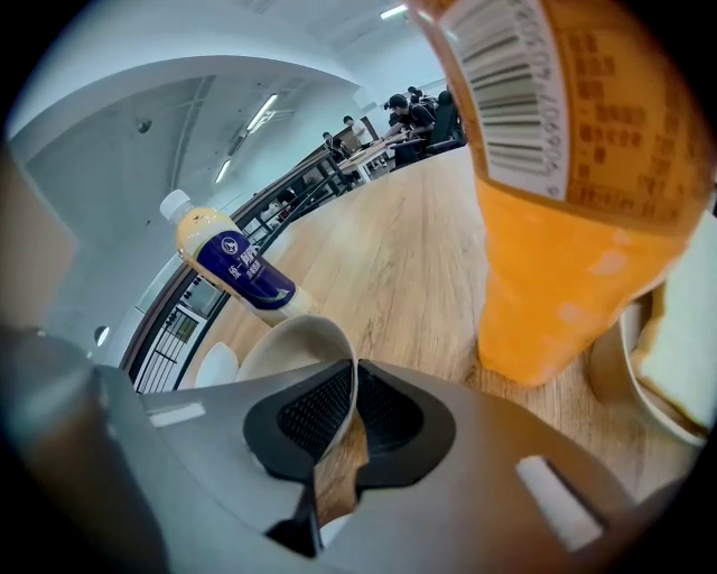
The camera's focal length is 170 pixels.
Input: Is a milky drink bottle visible?
Output: Yes
Input: Is it more than 0.1 m from the camera to the spot at pixel (227, 364)?
Output: Yes
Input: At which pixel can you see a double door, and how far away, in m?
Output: Not in this picture
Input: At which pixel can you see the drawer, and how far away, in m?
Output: No drawer in this image
